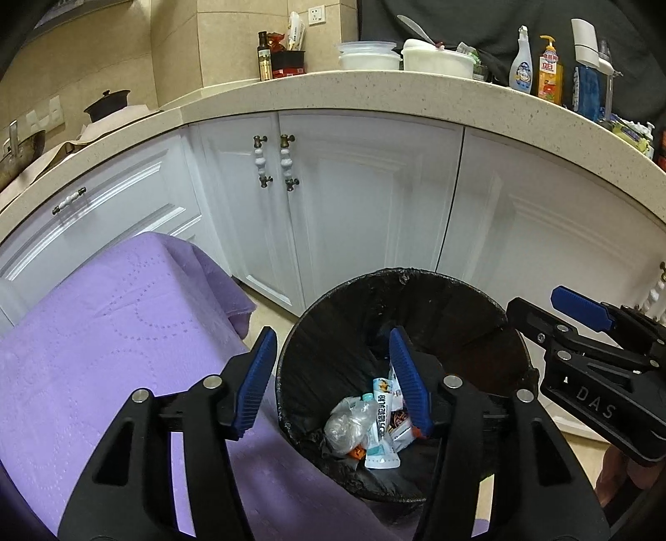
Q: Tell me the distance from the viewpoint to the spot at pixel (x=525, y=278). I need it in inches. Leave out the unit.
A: 12.9
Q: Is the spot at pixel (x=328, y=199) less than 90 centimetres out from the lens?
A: Yep
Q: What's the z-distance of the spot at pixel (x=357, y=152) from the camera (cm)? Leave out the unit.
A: 39.0
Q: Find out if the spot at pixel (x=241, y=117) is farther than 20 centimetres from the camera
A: Yep
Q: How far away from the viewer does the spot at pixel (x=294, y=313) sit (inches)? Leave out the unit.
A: 34.1
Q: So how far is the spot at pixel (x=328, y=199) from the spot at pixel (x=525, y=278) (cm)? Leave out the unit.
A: 38.6
